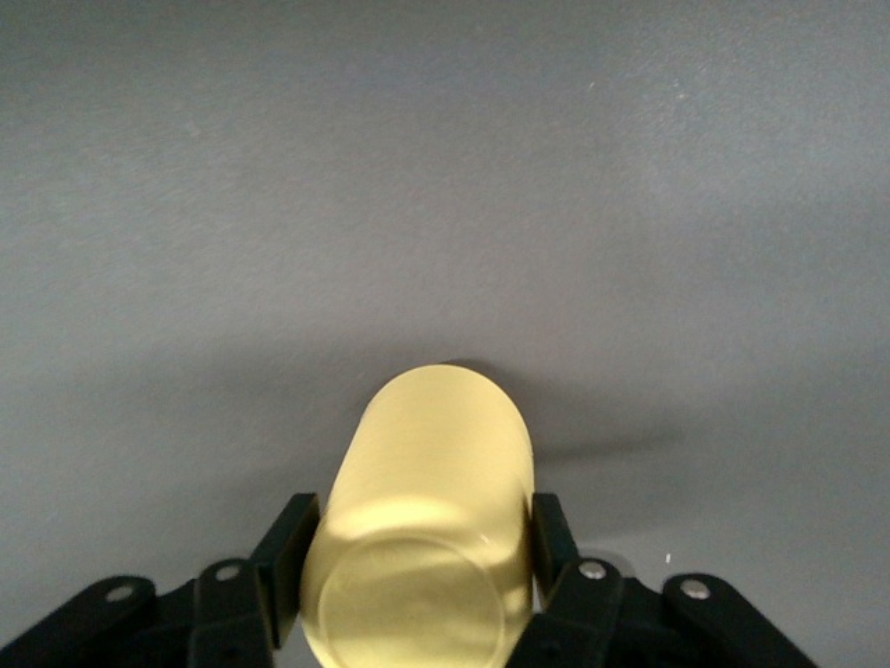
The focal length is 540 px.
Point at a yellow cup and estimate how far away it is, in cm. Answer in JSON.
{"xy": [424, 535], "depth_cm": 11.7}
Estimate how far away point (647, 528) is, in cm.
21.7
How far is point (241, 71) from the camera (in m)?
0.189
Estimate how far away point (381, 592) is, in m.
0.122
